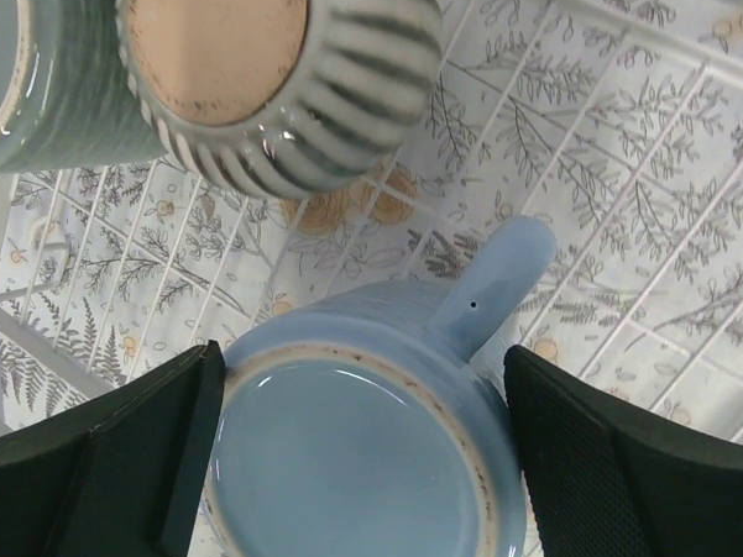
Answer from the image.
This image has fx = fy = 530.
Prompt: In which direction and by how much should the end effector translate sideways to align with the dish rack at (660, 111)? [inches] Roughly is fine. Use signs: + is left.
Response: -5

Prompt: would 5.4in of forward travel leave the gripper short of the dish rack at (660, 111)
Response: Nope

Prompt: I need to know whether the light blue cup at (365, 474) is less than 3in from the hand's fingertips.
Response: Yep

